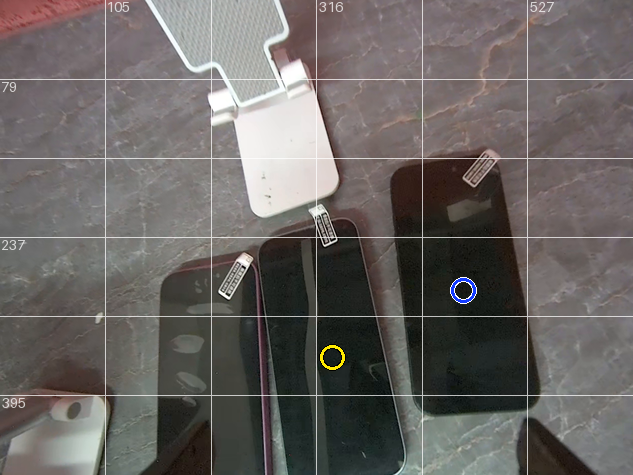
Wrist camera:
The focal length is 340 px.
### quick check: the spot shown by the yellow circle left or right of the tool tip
Left.

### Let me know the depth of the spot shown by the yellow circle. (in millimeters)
Approx. 209mm.

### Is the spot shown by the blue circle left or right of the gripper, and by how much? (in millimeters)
62mm right.

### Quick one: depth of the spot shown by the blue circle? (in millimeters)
Approx. 210mm.

